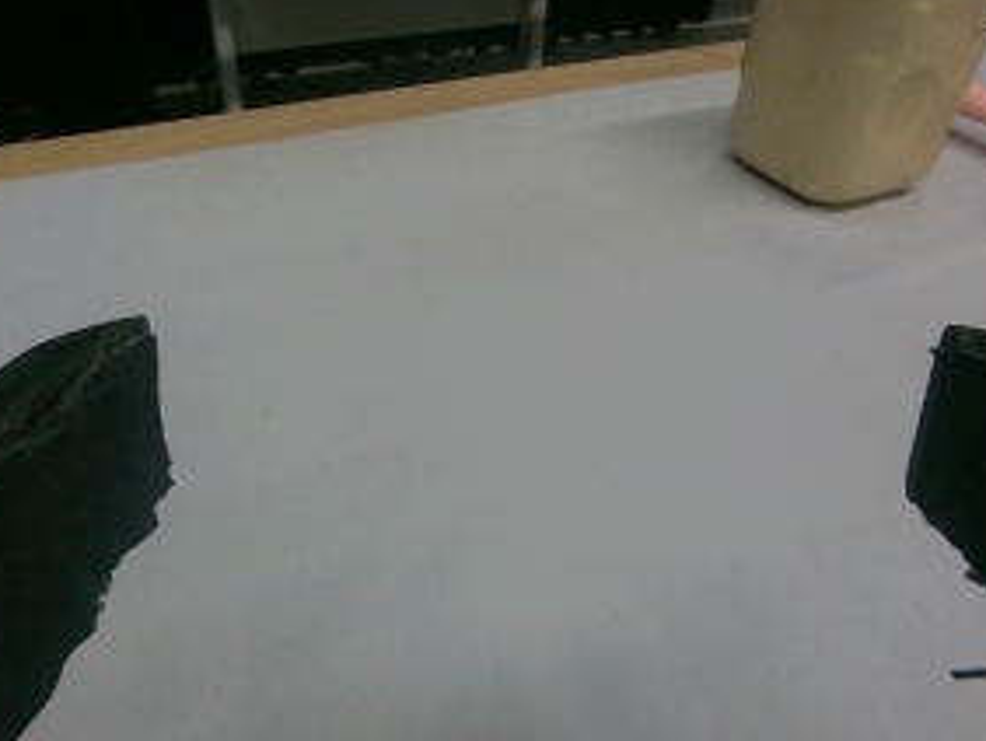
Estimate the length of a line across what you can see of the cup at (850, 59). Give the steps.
Real size ≈ 9.9 cm
Edge pixels: (748, 34), (965, 88)
Size in pixels = √((965 − 748)² + (88 − 34)²) = 224 px
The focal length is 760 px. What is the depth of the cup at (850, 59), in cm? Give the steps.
Depth = focal length × real size / size in pixels = 760 × 9.9 / 224 = 33.6 cm
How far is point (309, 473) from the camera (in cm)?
22.8
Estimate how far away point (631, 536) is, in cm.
21.3
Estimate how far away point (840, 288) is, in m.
0.315
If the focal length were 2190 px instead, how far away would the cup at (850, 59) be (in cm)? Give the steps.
Depth = focal length × real size / size in pixels = 2190 × 9.9 / 224 = 96.8 cm
